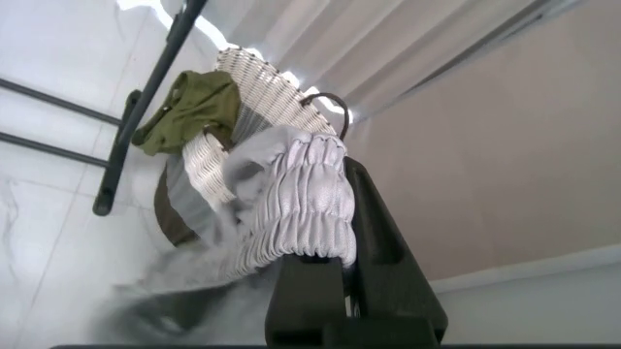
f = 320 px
Input: Need to know if the surface at (398, 134) is further from the camera than the surface at (22, 112). (yes/no)
Output: Yes.
Input: Now find how far the surface at (75, 172) is from the surface at (145, 179). (Unit: cm) Use a full sentence.
Output: The 3D distance between the surface at (145, 179) and the surface at (75, 172) comes to 17 cm.
Input: At what distance from the camera does the surface at (75, 172) appear in cm? Use a full sentence.
Output: The distance between the lens and the surface at (75, 172) is 81 cm.
Input: Distance of the surface at (476, 57) relative to the surface at (22, 112) in cm? Use a full sentence.
Output: The segment joining the surface at (22, 112) and the surface at (476, 57) has a length of 149 cm.
